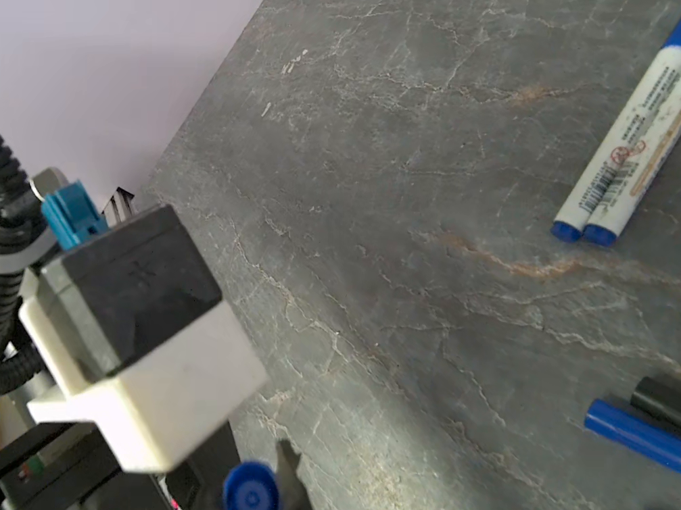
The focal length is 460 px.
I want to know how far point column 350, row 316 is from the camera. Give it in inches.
13.2
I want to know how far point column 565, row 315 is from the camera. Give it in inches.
10.4
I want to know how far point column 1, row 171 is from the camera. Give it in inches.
3.8
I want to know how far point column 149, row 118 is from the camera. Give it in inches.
24.6
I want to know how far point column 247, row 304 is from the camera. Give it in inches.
15.9
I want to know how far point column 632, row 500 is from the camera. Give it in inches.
8.9
